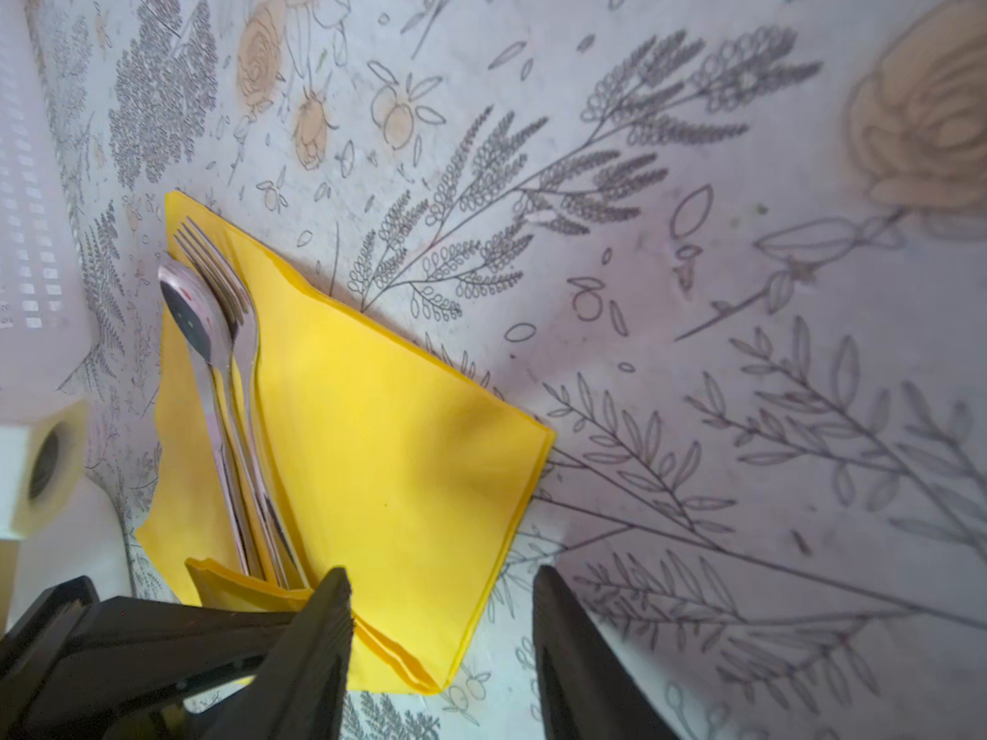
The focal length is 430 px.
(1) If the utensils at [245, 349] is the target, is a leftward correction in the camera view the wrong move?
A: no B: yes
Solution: A: no
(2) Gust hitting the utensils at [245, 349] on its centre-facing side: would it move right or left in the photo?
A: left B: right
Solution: A: left
